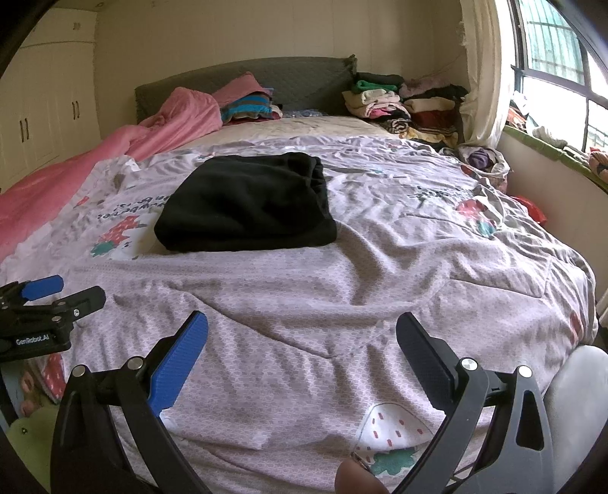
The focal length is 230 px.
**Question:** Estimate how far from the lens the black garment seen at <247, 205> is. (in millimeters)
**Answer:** 235 millimeters

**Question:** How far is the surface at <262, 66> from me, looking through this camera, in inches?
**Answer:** 62.3 inches

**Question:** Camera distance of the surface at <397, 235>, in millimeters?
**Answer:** 237 millimeters

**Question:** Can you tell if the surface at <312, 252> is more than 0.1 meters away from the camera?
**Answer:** yes

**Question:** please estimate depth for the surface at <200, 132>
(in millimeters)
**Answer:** 1151 millimeters

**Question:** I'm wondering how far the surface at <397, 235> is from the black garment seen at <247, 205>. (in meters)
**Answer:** 0.163 meters

